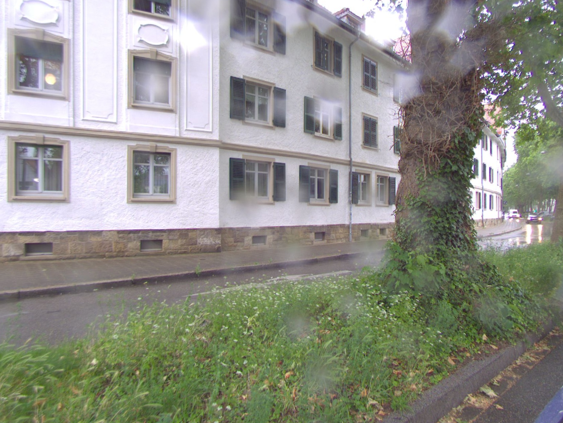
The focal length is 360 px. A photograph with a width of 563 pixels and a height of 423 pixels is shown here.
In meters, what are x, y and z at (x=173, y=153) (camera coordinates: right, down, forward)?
(-3.68, -1.90, 12.20)

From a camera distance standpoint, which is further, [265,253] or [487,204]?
[487,204]

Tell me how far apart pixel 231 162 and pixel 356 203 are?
292 inches

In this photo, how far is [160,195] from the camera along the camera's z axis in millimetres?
12243

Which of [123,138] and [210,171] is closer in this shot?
[123,138]

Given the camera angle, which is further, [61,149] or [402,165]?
[61,149]

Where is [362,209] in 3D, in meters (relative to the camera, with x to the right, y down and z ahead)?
(4.16, -0.11, 18.43)

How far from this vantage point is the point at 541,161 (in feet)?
147

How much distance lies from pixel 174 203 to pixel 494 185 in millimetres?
38767

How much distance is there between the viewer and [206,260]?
35.3 ft

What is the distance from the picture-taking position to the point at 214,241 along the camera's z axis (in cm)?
1271

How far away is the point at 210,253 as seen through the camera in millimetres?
12273

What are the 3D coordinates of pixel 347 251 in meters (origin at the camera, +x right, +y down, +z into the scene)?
(2.46, 1.43, 13.37)

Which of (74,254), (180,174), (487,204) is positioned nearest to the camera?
(74,254)

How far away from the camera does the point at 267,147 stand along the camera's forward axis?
14.2 metres

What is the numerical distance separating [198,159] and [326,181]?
6.51 meters

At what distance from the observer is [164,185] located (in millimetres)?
12600

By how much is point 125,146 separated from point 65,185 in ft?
6.81

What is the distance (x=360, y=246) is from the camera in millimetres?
15098

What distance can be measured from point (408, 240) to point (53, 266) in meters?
9.14

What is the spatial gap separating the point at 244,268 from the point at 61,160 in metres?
6.60

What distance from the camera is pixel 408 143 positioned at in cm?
488

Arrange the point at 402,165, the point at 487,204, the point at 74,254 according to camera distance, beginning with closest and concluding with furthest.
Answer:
1. the point at 402,165
2. the point at 74,254
3. the point at 487,204
